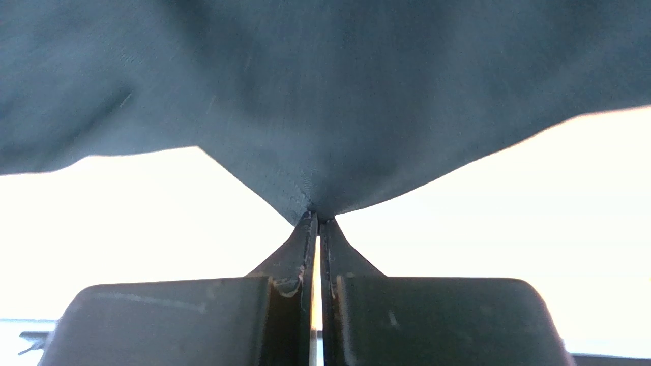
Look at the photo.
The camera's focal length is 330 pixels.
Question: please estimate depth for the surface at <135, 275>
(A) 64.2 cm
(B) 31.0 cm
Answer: B

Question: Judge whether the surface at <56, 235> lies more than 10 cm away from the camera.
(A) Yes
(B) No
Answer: A

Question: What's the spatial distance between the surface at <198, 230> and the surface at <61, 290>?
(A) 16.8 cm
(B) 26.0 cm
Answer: B

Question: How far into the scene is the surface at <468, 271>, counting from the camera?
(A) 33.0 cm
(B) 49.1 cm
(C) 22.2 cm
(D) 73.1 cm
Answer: C

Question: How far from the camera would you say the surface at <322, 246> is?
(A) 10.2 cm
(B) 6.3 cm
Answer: A

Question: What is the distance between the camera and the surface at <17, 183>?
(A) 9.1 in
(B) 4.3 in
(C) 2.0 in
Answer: A

